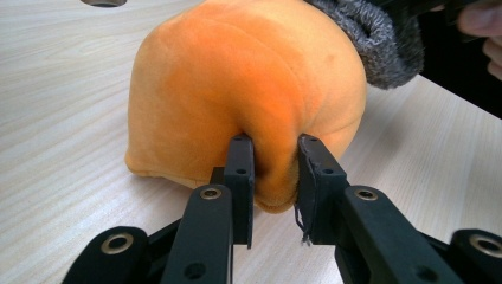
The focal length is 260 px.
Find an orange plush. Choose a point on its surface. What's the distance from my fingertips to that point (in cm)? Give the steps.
Where the fingertips would meet: at (273, 159), depth ≈ 11.4 cm
Orange plush: at (248, 66), depth ≈ 8.6 cm
Ahead = object depth - fingertip depth = 8.6 - 11.4 = -2.8 cm
Right of the fingertips ≈ -1.1 cm
Down from the fingertips ≈ -3.3 cm
Straight-line distance = sqrt(ahead^2 + right^2 + down^2) = sqrt((-2.8)^2 + (-1.1)^2 + (-3.3)^2) = 4.5 cm
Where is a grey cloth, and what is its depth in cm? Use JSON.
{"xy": [386, 39], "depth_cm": 15.7}
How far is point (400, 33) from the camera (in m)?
0.160
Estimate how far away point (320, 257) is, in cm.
15.3
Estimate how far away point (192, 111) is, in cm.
9.8
